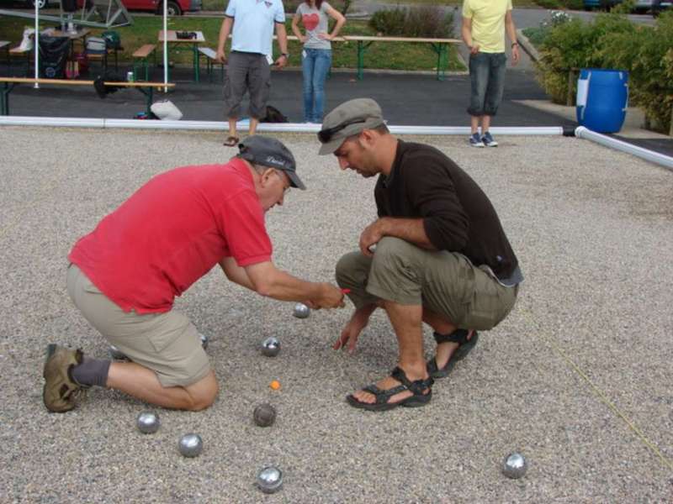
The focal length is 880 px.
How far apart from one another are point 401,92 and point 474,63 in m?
5.96

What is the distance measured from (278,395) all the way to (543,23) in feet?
61.6

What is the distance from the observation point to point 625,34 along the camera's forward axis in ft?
42.1

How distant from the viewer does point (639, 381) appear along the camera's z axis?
4266mm

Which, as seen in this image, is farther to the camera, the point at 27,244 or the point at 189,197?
the point at 27,244

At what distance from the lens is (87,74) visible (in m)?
16.6

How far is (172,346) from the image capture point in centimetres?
368

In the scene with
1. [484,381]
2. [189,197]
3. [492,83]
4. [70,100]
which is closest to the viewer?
[189,197]

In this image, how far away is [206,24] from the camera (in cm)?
2269

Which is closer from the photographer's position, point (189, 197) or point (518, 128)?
point (189, 197)

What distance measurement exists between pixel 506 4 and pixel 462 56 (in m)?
11.4

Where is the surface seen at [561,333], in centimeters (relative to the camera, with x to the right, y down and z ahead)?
(124, 45, 486)

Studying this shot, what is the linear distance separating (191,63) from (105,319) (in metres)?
15.9

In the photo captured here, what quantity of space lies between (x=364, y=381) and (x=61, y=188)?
4496 mm

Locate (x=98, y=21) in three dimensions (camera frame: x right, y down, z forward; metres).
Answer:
(-4.77, -4.62, 17.66)

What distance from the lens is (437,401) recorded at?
4.01 m

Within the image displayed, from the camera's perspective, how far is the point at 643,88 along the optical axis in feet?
39.7

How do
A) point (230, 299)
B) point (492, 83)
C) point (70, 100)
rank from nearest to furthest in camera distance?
point (230, 299)
point (492, 83)
point (70, 100)

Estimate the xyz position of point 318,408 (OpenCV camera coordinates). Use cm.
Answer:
(-8, 69, 390)

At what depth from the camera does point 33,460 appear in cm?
336

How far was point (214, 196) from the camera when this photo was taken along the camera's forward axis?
3.53 metres

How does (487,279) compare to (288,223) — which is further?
(288,223)

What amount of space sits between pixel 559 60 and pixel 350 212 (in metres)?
8.48
